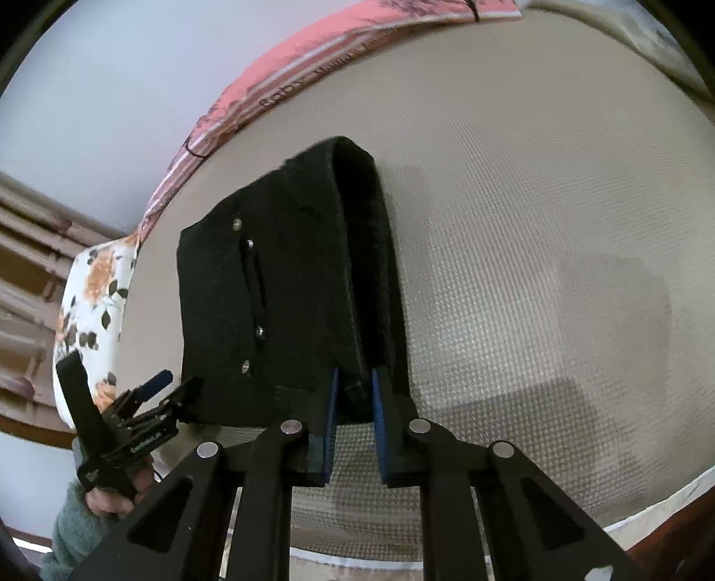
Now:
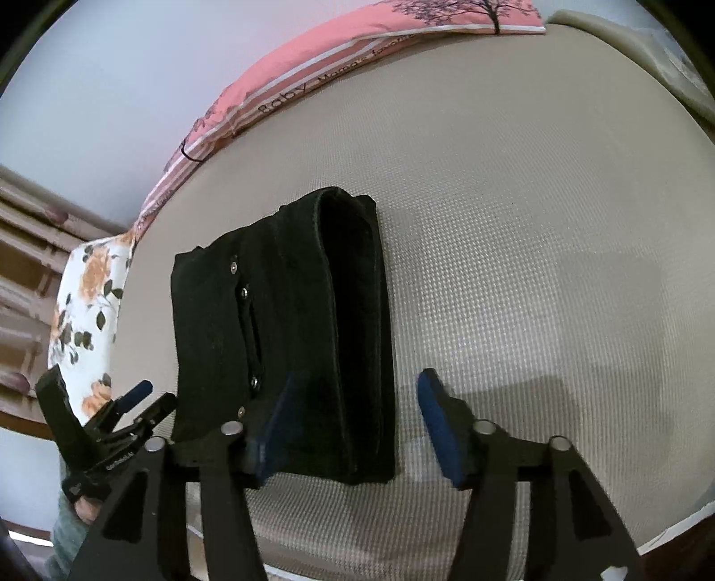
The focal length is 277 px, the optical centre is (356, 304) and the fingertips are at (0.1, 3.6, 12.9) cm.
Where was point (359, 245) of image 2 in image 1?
[372, 193]
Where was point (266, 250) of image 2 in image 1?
[272, 203]
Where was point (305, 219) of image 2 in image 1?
[318, 163]
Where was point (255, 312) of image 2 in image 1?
[261, 264]
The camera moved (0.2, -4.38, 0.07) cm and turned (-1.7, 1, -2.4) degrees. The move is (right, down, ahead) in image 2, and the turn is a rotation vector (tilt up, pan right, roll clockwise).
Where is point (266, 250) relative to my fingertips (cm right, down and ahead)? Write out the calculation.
Match in image 1: (272, 203)
Lens distortion: too large to triangulate
Estimated depth ≈ 17.1 cm
Right of the camera ≈ -5.9 cm
Down from the camera ≈ -3.5 cm
From the fingertips = (right, down, depth) - fingertips = (-5.9, -3.5, 17.1) - (0.1, 3.6, 12.9) = (-6.0, -7.1, 4.2) cm
Would closing now pinch that exact spot? no
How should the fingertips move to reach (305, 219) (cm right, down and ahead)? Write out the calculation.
Match in image 1: (318, 163)
Lens distortion: too large to triangulate
Estimated depth ≈ 14.4 cm
Right of the camera ≈ -2.8 cm
Down from the camera ≈ -4.6 cm
From the fingertips = (right, down, depth) - fingertips = (-2.8, -4.6, 14.4) - (0.1, 3.6, 12.9) = (-2.9, -8.2, 1.5) cm
Would closing now pinch that exact spot? no
